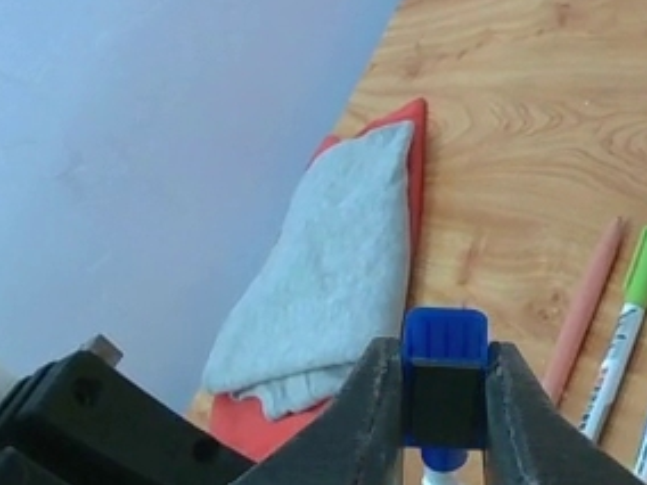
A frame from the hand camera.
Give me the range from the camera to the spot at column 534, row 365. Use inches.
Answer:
17.2in.
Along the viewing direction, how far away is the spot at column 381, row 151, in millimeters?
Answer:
641mm.
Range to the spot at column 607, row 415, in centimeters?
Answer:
37.6cm.
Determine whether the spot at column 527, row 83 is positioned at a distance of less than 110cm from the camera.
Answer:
Yes.
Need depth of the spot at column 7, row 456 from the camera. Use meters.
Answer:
0.202m.
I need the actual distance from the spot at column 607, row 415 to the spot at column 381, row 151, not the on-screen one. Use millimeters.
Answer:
311mm.
